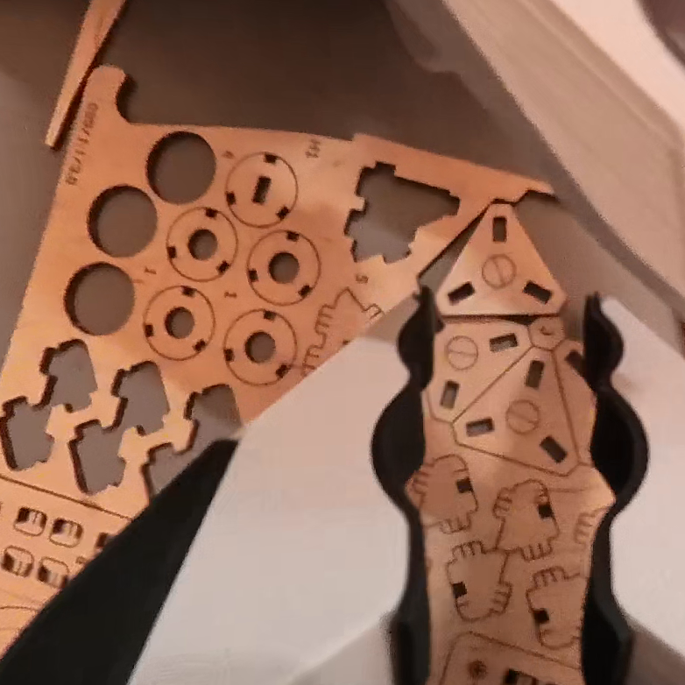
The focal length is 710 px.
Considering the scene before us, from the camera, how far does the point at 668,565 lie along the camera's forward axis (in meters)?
0.069

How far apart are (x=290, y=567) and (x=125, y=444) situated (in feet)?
0.387

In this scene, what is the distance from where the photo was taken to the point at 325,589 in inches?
2.96

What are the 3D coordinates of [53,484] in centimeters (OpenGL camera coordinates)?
(-6.6, -3.5, -19.3)

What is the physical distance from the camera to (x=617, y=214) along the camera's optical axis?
0.073 m

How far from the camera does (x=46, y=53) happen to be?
0.675 feet

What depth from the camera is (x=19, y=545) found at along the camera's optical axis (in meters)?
0.195

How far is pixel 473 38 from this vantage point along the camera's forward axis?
7.0 cm

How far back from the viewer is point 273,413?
104 mm

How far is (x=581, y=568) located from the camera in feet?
0.489

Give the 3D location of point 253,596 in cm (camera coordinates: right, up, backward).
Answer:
(-0.8, -2.6, -7.6)

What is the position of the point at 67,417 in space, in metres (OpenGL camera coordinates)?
(-0.063, -0.019, -0.193)

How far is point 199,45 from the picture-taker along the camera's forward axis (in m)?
0.192
